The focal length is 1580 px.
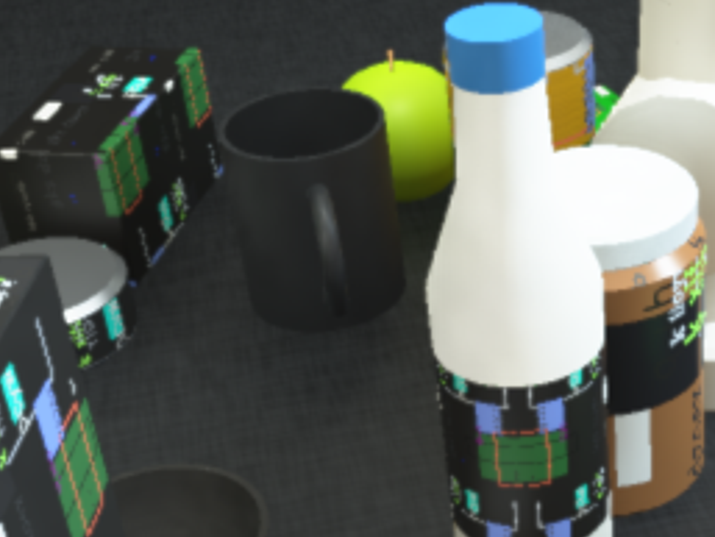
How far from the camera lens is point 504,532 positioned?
559mm

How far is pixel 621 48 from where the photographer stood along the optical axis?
102.9 centimetres

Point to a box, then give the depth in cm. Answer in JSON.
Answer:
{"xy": [109, 154], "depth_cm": 80.2}

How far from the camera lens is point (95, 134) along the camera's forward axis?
0.819 meters

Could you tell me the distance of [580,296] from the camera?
517mm

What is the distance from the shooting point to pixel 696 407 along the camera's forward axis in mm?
621

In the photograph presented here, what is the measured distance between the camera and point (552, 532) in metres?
0.556

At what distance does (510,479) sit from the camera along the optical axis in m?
0.545
